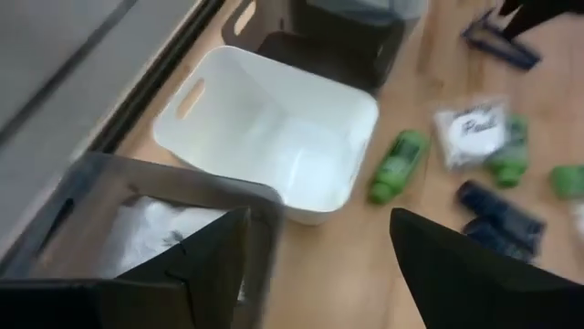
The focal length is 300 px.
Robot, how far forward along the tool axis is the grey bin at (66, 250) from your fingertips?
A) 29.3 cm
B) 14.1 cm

B

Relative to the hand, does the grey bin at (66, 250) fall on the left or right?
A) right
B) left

B

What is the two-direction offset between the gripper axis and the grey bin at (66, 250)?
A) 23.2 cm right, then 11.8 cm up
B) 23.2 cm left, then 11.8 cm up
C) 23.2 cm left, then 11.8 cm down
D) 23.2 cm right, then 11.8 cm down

C

